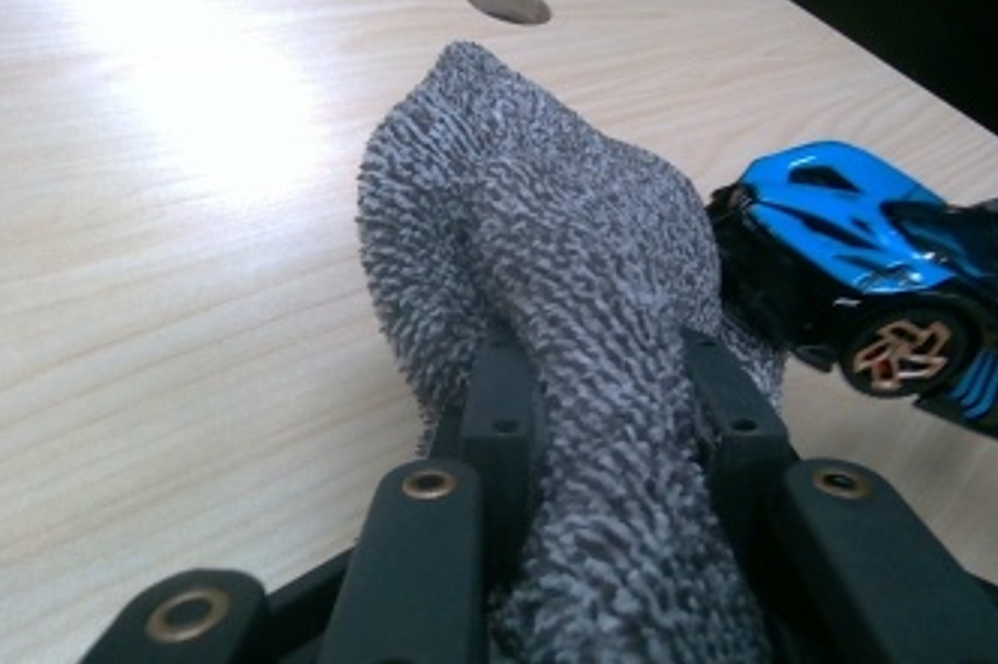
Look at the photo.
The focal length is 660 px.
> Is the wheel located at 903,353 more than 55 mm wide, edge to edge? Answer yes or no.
No.
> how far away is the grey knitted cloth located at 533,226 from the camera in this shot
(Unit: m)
0.087 m.
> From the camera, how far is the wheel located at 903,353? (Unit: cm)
11.9 cm.
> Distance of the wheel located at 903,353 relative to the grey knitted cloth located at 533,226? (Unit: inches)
3.0 in.
